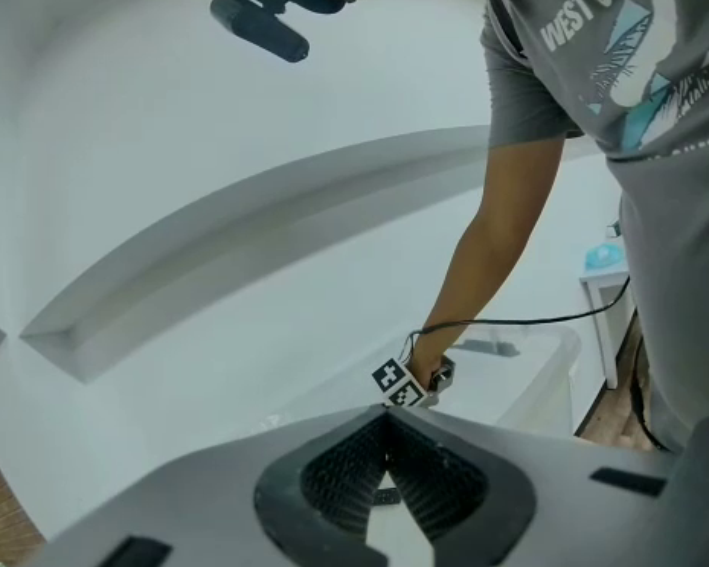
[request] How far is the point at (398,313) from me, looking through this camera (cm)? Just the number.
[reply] 60.8
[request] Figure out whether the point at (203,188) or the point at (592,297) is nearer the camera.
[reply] point at (203,188)
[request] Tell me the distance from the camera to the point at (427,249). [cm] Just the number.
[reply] 63.6
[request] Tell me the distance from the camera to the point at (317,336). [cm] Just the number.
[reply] 56.2
